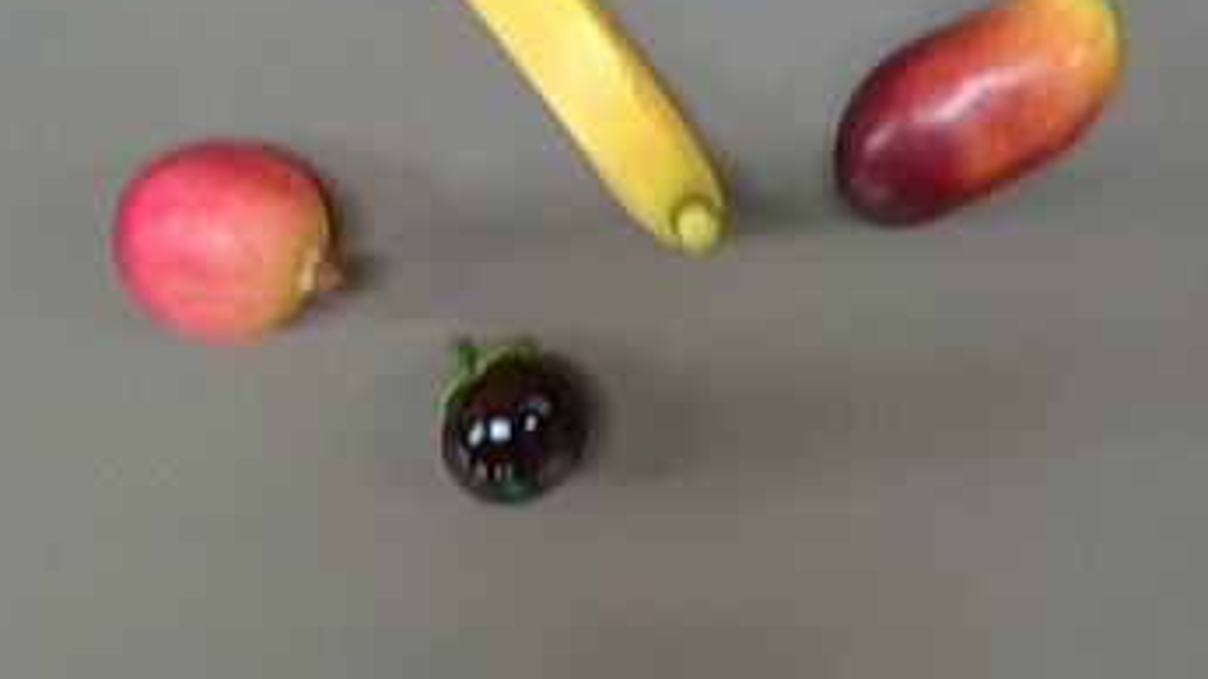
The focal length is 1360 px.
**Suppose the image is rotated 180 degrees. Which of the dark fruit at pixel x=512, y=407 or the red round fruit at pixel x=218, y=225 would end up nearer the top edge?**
The dark fruit

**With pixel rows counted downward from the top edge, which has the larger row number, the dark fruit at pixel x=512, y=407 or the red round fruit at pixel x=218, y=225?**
The dark fruit

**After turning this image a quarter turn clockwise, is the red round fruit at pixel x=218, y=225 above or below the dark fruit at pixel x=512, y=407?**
Above

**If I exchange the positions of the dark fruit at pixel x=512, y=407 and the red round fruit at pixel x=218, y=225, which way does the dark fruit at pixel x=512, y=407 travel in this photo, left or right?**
Left

